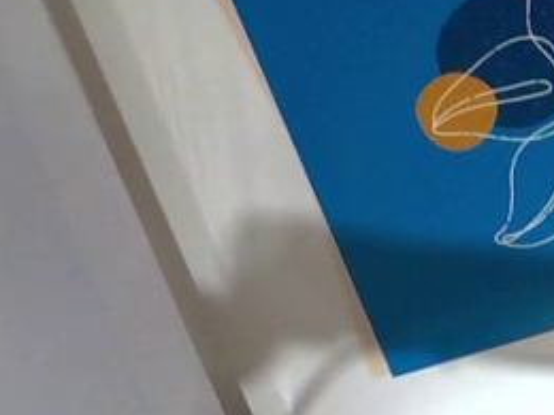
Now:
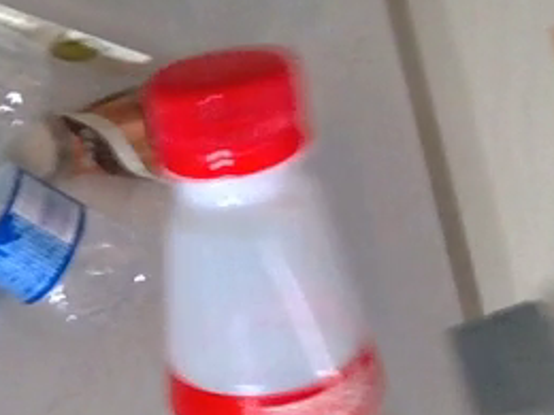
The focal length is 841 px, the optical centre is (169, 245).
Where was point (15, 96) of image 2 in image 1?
out of view
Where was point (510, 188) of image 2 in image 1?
[182, 120]
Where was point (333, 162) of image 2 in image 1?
out of view
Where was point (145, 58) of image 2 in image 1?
out of view
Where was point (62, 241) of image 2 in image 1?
out of view
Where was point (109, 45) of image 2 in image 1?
out of view
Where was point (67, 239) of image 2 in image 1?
out of view
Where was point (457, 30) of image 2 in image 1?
out of view
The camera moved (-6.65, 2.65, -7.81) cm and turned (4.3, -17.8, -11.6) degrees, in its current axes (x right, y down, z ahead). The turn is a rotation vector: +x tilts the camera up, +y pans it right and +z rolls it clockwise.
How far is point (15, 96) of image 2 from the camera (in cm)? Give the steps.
In image 1: out of view, so can't triangulate
Estimated depth ≈ 40.7 cm
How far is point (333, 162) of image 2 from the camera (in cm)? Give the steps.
In image 1: out of view, so can't triangulate
Estimated depth ≈ 67.3 cm
